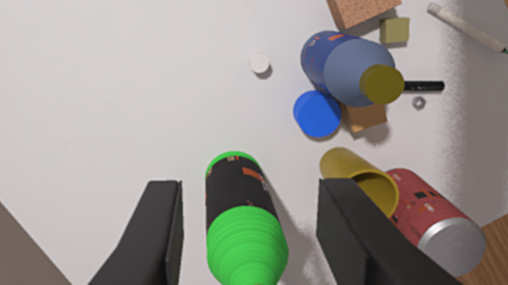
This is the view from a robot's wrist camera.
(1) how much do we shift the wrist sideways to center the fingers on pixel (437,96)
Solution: 0.250 m right
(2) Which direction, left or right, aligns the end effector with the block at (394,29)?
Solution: Right
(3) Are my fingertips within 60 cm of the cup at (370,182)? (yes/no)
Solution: Yes
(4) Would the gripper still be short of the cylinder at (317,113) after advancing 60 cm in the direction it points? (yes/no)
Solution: No
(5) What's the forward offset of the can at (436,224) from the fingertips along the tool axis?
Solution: 0.235 m
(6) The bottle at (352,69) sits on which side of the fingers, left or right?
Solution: Right
